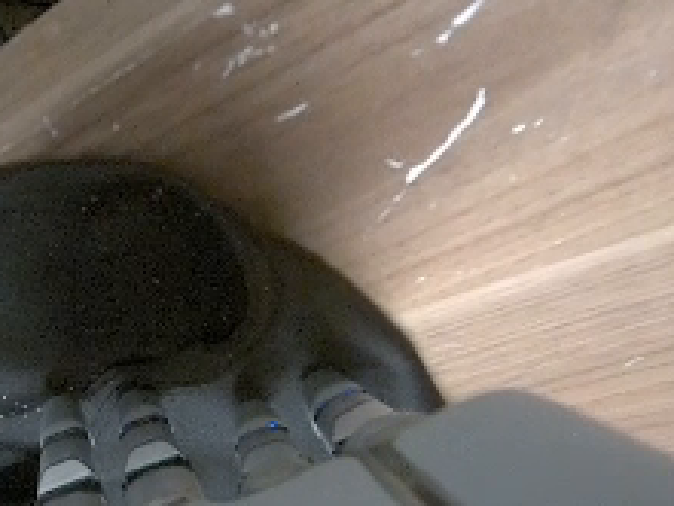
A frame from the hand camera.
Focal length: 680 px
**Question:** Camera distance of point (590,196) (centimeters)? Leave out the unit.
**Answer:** 17.2

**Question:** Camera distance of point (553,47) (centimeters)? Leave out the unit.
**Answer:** 13.6

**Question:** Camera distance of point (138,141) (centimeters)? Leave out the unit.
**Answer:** 12.7

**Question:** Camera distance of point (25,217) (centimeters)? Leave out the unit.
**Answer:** 12.7

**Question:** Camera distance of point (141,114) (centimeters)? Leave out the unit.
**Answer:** 12.2

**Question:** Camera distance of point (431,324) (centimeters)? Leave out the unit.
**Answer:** 20.6

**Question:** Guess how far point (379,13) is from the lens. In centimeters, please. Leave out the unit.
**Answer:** 12.0

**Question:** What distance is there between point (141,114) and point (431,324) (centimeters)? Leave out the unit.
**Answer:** 11.0

